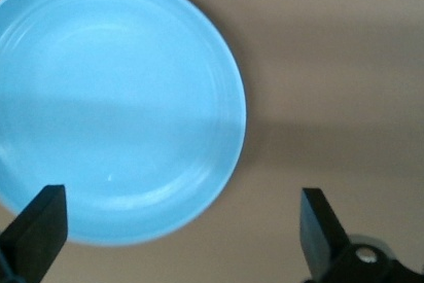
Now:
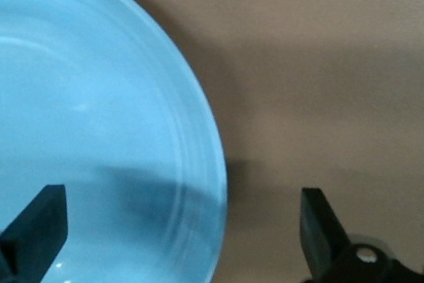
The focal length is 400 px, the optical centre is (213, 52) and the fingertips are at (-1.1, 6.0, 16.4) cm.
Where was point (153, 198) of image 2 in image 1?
[201, 128]
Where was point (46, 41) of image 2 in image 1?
[134, 26]
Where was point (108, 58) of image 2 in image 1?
[172, 36]
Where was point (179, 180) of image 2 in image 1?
[216, 117]
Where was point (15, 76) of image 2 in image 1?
[115, 49]
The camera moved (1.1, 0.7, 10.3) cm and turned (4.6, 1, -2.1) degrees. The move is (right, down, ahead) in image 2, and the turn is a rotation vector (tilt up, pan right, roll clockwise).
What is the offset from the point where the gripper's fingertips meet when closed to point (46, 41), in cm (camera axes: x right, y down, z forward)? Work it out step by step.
Match in image 1: (134, 26)
Lens distortion: small
Without the rotation = (134, 26) rotated by (-4.6, -1, 2.1) degrees = (127, 55)
Disparity in x = 127 − 46 = 81 px
Pixels from centre = 127 − 213 = -86 px
Depth = (focal length × move right − pixels from centre × move ahead) ÷ disparity = (400 × 1.1 − (-86) × 10.3) ÷ 81 = (440 − (-885.8)) ÷ 81 = 1325.8 ÷ 81 = 16.4 cm
Right of the camera = (x − centre x) × depth ÷ focal length = (46 − 213) × 16.4 ÷ 400 = -6.8 cm
Down from the camera = (y − centre y) × depth ÷ focal length = (41 − 52) × 16.4 ÷ 400 = -0.5 cm
Offset = (right, down, depth) − fingertips = (-6.8, -0.5, 16.4) − (-1.1, 6.0, 16.4) = (-5.7, -6.5, 0.0) cm
Between the fingers? no
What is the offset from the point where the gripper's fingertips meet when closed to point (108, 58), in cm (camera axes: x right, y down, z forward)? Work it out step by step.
Match in image 1: (172, 36)
Lens distortion: small
Without the rotation = (172, 36) rotated by (-4.6, -1, 2.1) degrees = (165, 67)
Disparity in x = 165 − 108 = 57 px
Pixels from centre = 165 − 213 = -48 px
Depth = (focal length × move right − pixels from centre × move ahead) ÷ disparity = (400 × 1.1 − (-48) × 10.3) ÷ 57 = (440 − (-494.4)) ÷ 57 = 934.4 ÷ 57 = 16.4 cm
Right of the camera = (x − centre x) × depth ÷ focal length = (108 − 213) × 16.4 ÷ 400 = -4.3 cm
Down from the camera = (y − centre y) × depth ÷ focal length = (58 − 52) × 16.4 ÷ 400 = 0.2 cm
Offset = (right, down, depth) − fingertips = (-4.3, 0.2, 16.4) − (-1.1, 6.0, 16.4) = (-3.2, -5.8, 0.0) cm
Between the fingers? no
